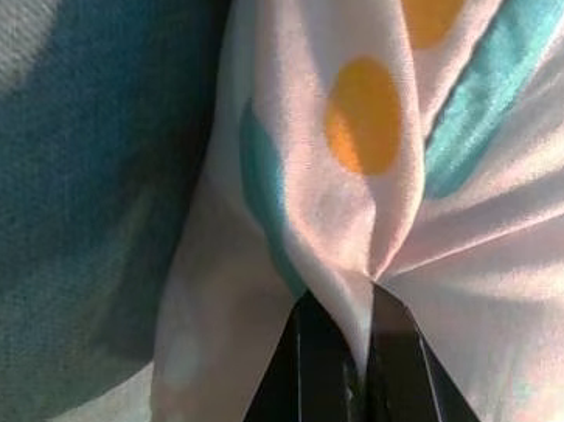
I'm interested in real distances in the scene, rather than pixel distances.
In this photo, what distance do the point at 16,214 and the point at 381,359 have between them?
0.053m

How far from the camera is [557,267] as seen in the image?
0.393 ft

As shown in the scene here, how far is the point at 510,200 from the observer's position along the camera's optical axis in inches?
4.21

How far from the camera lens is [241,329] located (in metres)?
0.101

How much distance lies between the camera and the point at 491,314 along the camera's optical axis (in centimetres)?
11.8

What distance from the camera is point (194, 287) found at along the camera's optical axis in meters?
0.111

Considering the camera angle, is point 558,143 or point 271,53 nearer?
point 271,53

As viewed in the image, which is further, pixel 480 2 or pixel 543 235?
pixel 543 235

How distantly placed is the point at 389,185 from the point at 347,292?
15 mm

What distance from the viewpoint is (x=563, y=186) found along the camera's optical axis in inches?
4.30

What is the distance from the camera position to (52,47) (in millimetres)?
76

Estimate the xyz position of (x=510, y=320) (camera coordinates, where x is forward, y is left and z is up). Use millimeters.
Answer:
(119, -43, -21)

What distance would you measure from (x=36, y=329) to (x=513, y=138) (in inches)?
3.16

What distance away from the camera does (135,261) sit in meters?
0.111

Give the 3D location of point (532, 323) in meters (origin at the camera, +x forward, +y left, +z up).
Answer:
(0.120, -0.048, -0.022)

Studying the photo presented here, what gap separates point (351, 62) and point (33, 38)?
3.7 cm

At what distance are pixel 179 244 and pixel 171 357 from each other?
0.069 feet

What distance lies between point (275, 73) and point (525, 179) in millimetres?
52

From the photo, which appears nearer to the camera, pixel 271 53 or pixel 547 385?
pixel 271 53

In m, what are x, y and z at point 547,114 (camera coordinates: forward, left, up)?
(0.101, -0.043, 0.015)

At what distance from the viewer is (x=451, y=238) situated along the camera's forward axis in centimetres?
10.7
